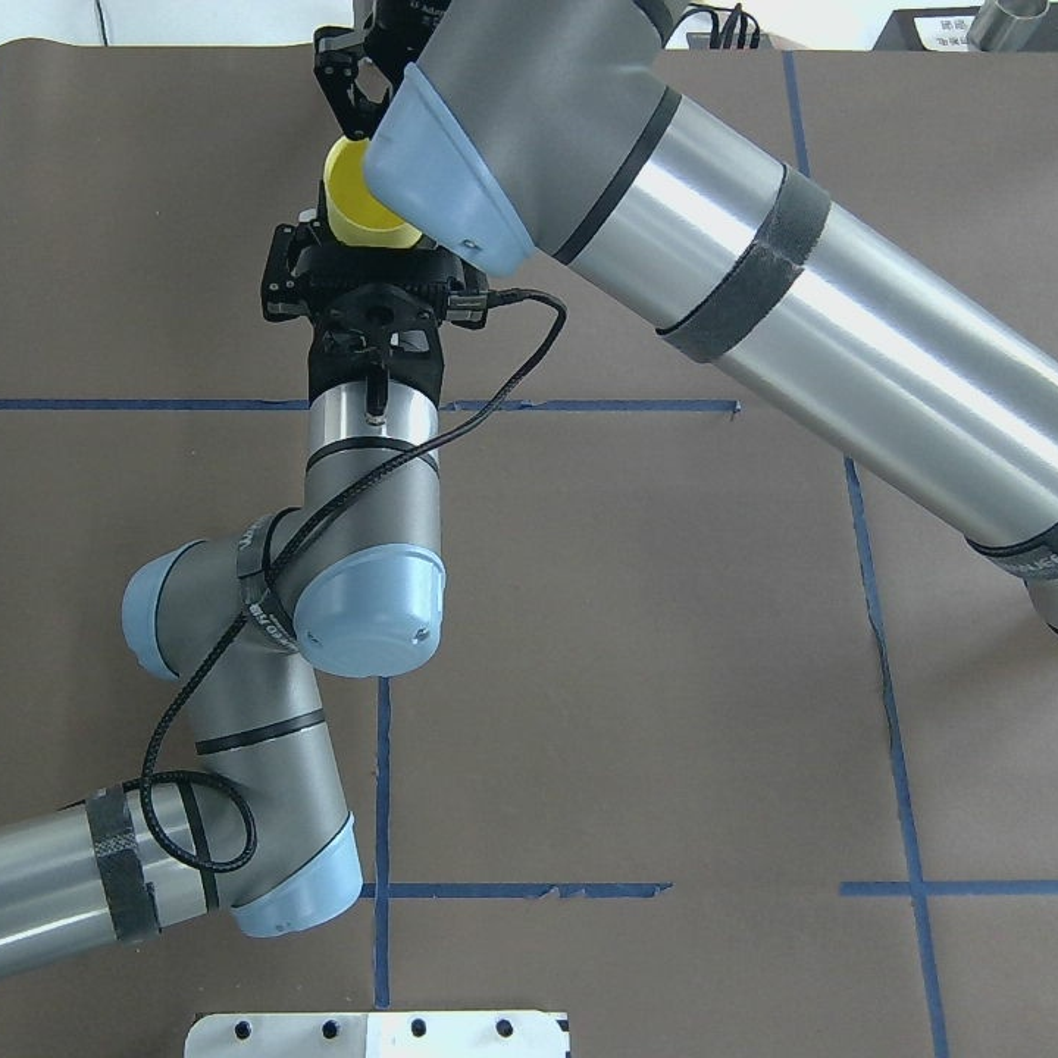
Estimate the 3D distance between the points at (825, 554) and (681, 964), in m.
0.347
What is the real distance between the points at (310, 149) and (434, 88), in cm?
66.5
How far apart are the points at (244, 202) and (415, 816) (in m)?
0.585
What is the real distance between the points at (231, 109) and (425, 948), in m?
0.791
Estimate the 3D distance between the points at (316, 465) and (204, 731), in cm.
16.0
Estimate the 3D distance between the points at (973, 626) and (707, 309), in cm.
58.4
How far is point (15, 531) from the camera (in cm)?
85.5
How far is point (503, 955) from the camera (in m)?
0.740
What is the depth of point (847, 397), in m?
0.391
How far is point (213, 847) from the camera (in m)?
0.540
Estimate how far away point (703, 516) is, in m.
0.863
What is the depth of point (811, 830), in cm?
77.5
